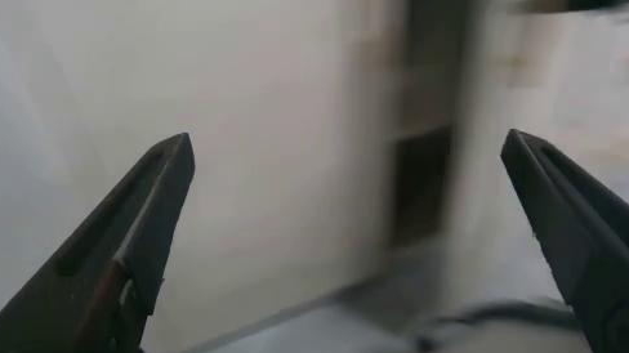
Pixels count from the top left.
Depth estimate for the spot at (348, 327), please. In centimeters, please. Its depth is about 82cm.
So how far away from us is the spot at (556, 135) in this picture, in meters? About 0.81m.
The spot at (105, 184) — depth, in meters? 0.48m, roughly.
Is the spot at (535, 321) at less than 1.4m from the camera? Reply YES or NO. YES
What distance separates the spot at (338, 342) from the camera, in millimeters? Approximately 799mm.
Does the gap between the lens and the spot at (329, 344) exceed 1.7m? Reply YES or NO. NO
